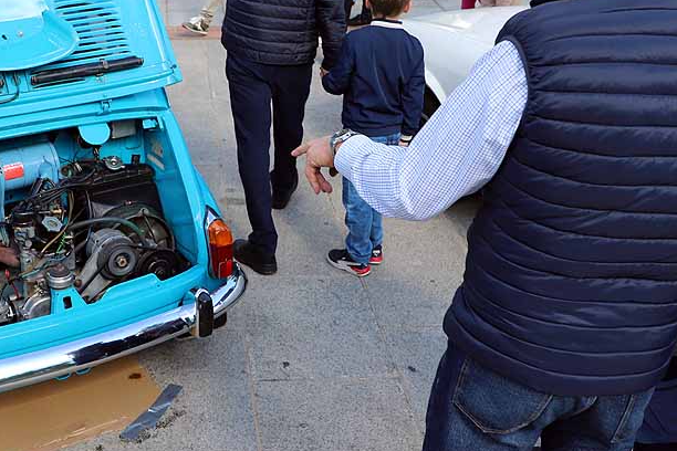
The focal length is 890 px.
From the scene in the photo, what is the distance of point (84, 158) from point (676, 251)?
2.81 m

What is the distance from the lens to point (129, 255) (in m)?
3.74

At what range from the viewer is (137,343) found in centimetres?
345

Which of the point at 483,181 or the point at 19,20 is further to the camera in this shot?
the point at 19,20

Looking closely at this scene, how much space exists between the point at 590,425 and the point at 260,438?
1.74m

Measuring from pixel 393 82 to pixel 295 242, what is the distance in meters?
1.29

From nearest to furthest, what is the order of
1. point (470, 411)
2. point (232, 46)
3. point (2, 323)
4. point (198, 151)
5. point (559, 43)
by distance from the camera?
point (559, 43), point (470, 411), point (2, 323), point (232, 46), point (198, 151)

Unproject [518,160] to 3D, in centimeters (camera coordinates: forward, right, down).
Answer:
(188, 37, -14)

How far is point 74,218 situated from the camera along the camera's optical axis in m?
3.98

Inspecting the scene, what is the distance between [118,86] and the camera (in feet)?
12.4

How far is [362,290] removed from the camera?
4.76 metres

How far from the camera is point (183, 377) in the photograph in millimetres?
3980

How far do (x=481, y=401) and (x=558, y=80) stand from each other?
77 cm

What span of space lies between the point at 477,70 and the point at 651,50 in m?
0.33

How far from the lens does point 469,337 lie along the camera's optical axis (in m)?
2.10

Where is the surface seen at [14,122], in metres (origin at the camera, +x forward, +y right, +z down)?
(3.50, -1.32, -0.42)

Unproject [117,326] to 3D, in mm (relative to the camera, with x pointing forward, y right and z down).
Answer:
(3466, -869, 399)

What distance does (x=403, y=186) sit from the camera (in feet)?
6.73

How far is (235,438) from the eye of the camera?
11.9 ft

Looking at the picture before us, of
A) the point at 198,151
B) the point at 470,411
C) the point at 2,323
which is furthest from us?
the point at 198,151

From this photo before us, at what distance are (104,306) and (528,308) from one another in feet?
6.50

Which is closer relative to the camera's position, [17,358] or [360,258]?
[17,358]

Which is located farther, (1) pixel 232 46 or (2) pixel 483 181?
(1) pixel 232 46
